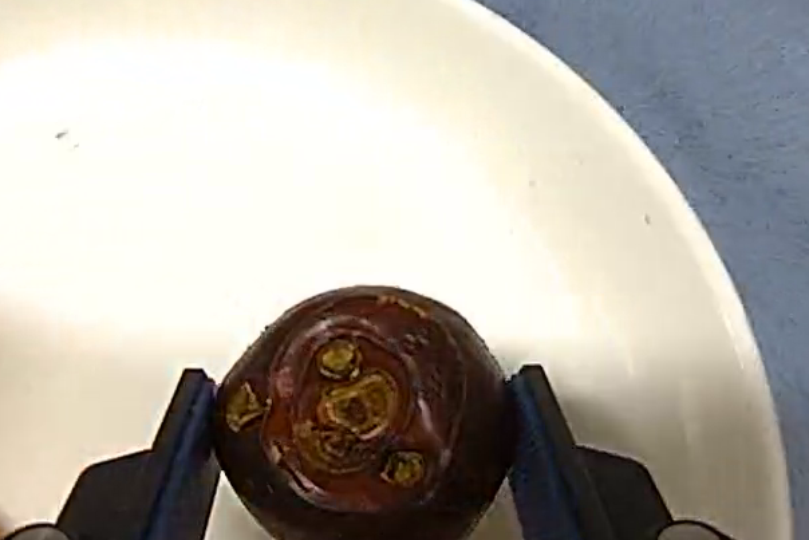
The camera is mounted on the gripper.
Input: Is the part of the white plate near [180, 73] lost if only the right half of the frame is kept?
Output: yes
Input: If the camera panned right, would the white plate near [180, 73]'s distance from the centre of the view grow?
Output: yes
